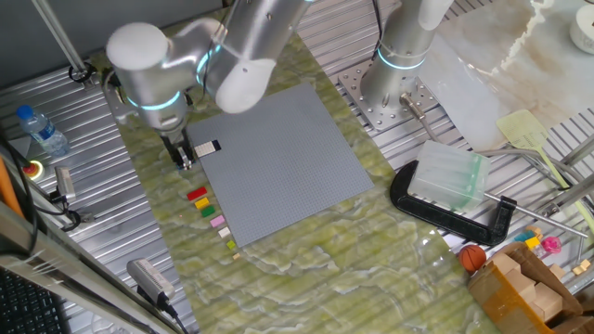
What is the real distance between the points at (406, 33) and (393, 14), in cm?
5.6
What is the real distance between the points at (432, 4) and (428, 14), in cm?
3.1
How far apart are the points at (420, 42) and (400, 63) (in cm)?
7.9
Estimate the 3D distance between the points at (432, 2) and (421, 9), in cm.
3.0
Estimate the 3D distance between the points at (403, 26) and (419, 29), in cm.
3.8
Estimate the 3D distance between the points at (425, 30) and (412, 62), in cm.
10.9
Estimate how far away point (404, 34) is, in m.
0.990
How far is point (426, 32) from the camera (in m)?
0.979
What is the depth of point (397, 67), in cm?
107.9
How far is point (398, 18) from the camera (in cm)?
97.5
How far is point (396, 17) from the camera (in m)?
0.981
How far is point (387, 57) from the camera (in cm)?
107.3
